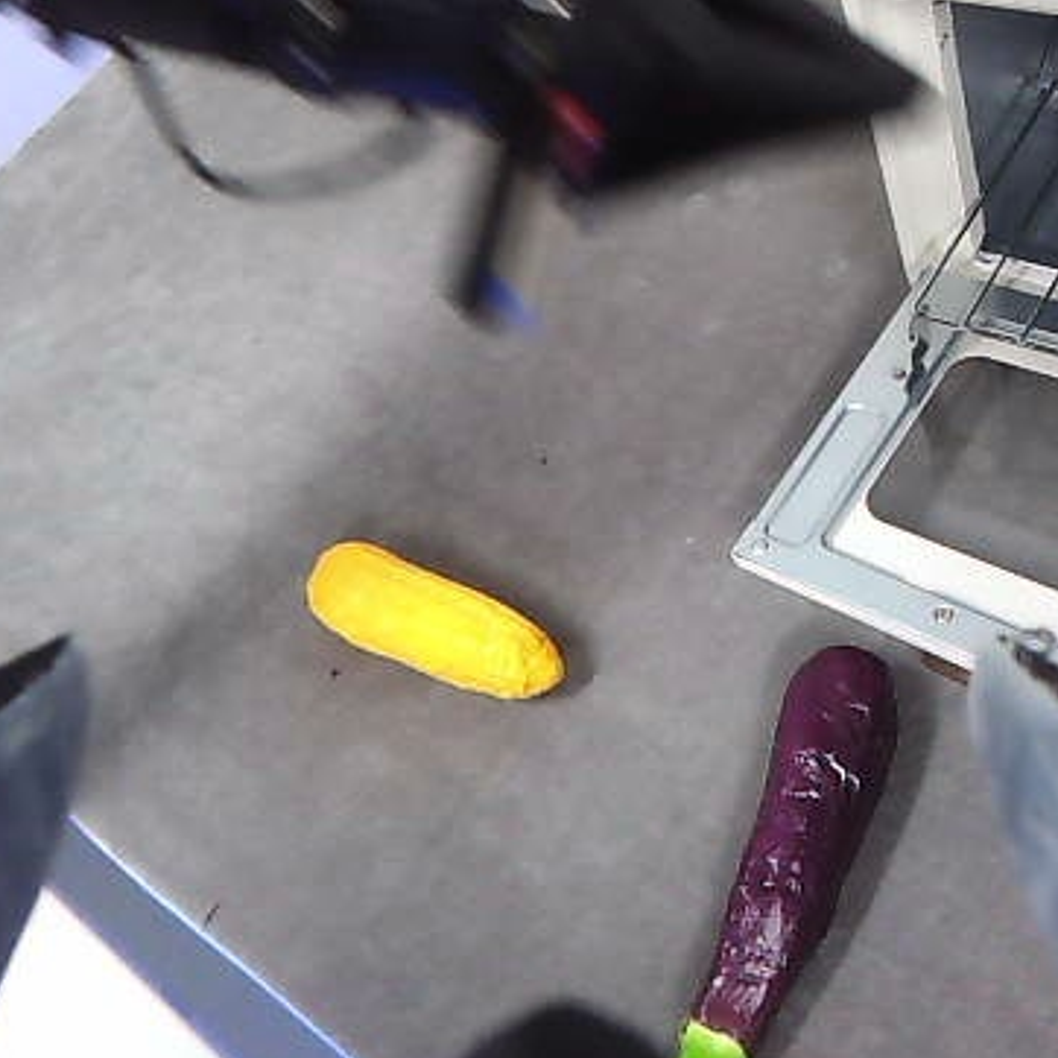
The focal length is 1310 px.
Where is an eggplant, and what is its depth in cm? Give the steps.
Position in the image: (837, 723)
Edge pixels: (737, 869), (835, 899)
Apparent size = √((835 − 737)² + (899 − 869)²) = 102 px
Physical size ≈ 3.4 cm
Distance = focal length × physical size ÷ apparent size = 1310 × 3.4 ÷ 102 = 43.7 cm
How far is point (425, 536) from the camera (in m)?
0.637
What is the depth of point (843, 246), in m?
0.650
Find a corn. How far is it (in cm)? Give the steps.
Position in the image: (378, 600)
Edge pixels: (417, 667), (456, 582)
Apparent size = √((456 − 417)² + (667 − 582)²) = 94 px
Physical size ≈ 4.0 cm
Distance = focal length × physical size ÷ apparent size = 1310 × 4.0 ÷ 94 = 55.7 cm
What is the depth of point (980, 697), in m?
0.135
